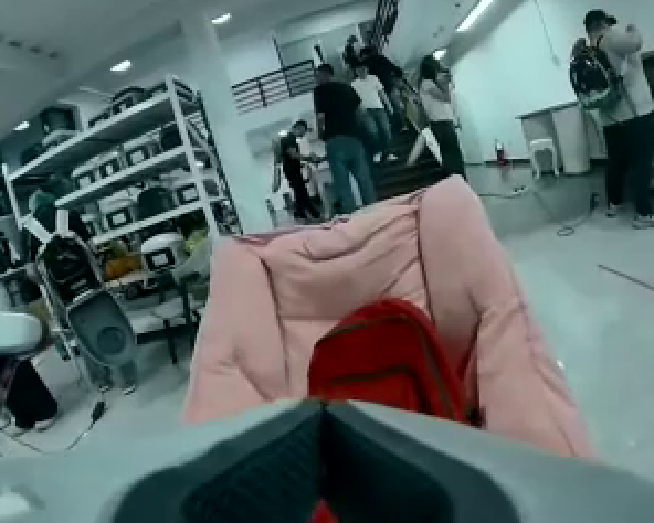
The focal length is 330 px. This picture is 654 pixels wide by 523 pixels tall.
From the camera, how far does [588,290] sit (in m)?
1.622

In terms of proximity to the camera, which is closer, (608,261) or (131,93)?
(608,261)

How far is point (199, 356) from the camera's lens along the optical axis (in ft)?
2.153

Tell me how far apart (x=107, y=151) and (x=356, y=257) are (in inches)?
118.65

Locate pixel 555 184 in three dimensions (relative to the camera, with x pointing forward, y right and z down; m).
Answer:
(3.263, 2.556, -0.830)

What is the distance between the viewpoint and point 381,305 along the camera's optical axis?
1.889 feet

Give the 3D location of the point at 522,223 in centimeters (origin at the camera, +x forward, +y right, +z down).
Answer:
(283.3, 180.7, -32.8)

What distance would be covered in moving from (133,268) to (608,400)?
10.246ft

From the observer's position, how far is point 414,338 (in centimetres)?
52.5

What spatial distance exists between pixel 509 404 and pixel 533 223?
291.8 centimetres

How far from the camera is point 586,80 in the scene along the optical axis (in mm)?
1837

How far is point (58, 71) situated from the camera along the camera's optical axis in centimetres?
250.5

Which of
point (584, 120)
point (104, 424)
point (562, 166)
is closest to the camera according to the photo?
point (104, 424)

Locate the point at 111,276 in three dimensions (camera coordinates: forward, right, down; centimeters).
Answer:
(250.1, -179.1, 14.9)

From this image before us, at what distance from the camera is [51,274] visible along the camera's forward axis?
5.856 feet

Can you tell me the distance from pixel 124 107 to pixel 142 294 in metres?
1.584

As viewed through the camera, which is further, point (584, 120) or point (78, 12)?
point (584, 120)

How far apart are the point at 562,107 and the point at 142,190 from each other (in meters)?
4.247

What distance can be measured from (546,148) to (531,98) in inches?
39.78

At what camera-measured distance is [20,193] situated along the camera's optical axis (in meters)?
2.514

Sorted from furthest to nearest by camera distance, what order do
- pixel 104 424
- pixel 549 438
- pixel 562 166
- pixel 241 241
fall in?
pixel 562 166 → pixel 104 424 → pixel 241 241 → pixel 549 438

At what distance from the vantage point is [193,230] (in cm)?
273.1

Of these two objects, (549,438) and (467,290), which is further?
(467,290)
